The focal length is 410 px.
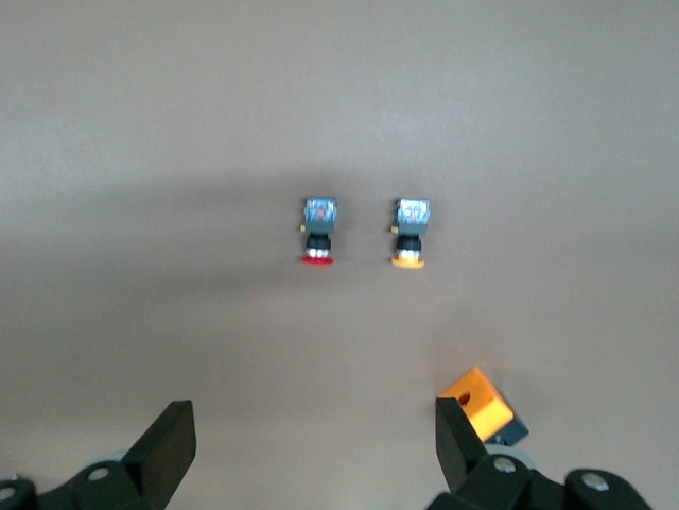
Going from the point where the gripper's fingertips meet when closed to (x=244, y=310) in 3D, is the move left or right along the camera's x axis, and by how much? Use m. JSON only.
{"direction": "left", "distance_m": 0.111}

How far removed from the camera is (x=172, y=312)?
0.514m

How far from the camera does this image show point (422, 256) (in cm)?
49.9

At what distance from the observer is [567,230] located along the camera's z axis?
1.616 feet

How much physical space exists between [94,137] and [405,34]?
0.366m

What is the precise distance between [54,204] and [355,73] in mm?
382

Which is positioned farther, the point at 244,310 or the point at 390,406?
the point at 390,406

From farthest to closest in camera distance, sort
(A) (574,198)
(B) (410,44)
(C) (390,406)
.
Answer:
(C) (390,406)
(A) (574,198)
(B) (410,44)

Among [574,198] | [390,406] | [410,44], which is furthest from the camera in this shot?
[390,406]

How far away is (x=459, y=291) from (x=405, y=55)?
0.281m

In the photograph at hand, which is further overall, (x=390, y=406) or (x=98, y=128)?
(x=390, y=406)

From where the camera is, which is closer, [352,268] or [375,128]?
[375,128]

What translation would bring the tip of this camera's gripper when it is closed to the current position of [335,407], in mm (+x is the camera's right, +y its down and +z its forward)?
(3, 142, 384)

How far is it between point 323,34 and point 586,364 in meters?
0.521

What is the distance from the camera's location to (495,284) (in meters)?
0.508

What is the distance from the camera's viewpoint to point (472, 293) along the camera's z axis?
0.511 m

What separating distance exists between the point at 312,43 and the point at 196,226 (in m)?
0.245

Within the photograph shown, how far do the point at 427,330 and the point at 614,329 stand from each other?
0.798 ft

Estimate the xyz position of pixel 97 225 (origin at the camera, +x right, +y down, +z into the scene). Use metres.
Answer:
(-0.293, -0.037, 0.487)

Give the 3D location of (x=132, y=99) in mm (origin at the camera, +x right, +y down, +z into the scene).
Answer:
(-234, -175, 454)

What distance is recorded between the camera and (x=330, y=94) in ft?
1.490

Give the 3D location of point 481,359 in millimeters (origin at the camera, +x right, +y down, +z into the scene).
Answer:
(181, 134, 532)

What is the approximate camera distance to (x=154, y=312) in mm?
514

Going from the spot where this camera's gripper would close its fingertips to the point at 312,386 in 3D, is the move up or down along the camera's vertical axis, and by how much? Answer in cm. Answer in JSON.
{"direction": "down", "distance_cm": 11.1}

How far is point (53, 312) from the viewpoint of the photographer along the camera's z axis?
0.513 metres

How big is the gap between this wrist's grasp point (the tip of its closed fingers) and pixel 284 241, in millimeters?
344

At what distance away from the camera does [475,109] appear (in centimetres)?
45.9
